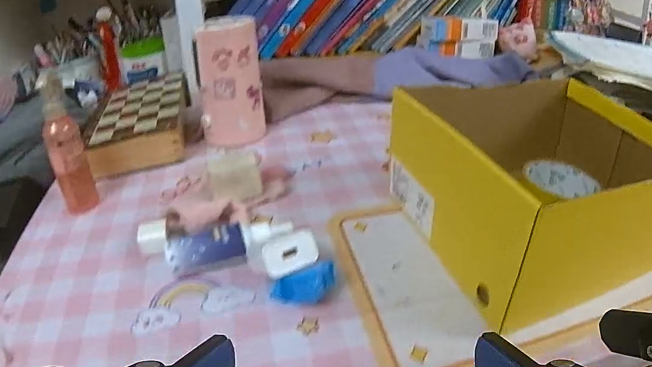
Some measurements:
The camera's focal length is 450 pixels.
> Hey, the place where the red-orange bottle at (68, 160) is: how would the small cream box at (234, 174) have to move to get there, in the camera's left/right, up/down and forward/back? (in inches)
Left: 8 inches, then up: 1 inch, then back: 1 inch.
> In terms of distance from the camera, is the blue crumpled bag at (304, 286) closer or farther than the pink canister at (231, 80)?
Closer.
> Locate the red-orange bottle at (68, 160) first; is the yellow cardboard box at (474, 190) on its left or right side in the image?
Right.
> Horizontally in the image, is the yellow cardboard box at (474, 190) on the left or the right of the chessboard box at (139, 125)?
Right.
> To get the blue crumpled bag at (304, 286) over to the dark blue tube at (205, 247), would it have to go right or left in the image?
Left.
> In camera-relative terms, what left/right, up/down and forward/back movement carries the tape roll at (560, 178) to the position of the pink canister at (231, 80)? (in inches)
Left: 15 inches, then up: 5 inches, then forward: 2 inches.
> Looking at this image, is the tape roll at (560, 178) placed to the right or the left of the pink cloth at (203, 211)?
Right.
